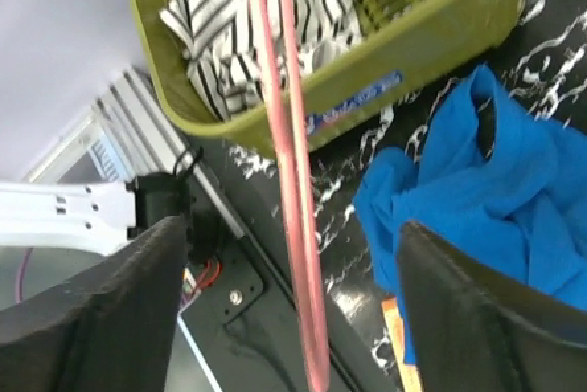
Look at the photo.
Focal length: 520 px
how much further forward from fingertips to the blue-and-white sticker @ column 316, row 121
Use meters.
approximately 0.280 meters
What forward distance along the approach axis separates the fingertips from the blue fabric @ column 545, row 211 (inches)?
approximately 6.3 inches
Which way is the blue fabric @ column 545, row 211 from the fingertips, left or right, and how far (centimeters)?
right: 20.8 centimeters
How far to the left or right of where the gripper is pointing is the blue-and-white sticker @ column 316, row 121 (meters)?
right: 0.026 meters
